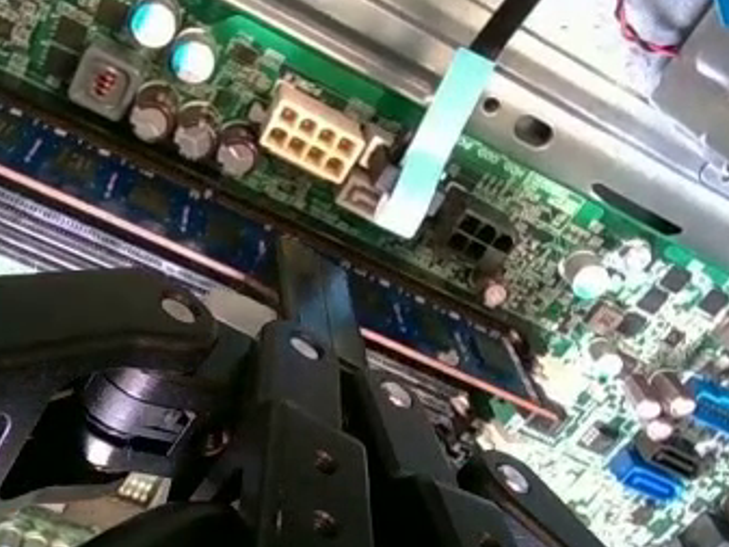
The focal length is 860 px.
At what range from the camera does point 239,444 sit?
9.7 centimetres

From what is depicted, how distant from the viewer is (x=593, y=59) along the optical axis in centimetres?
19.2

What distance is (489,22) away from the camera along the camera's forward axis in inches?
6.65

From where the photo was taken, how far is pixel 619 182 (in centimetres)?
20.2

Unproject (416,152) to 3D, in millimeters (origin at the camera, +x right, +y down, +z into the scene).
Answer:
(9, -22, 163)

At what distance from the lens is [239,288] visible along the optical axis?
0.155 metres

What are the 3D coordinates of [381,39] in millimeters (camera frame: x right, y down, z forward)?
(3, -47, 179)

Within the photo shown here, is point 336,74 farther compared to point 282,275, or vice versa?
point 336,74

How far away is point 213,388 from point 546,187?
0.104 meters

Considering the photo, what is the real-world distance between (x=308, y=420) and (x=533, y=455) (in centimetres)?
13.9

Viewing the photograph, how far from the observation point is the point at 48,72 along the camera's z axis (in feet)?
0.535

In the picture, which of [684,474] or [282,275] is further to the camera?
[684,474]

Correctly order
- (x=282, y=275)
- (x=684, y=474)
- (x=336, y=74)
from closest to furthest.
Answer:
(x=282, y=275) → (x=336, y=74) → (x=684, y=474)

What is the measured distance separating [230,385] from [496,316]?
9.8 cm

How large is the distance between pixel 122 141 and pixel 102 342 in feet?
0.257

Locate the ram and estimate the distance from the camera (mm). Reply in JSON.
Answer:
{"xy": [109, 191], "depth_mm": 151}

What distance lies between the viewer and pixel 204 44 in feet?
0.521

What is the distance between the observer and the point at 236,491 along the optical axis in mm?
92
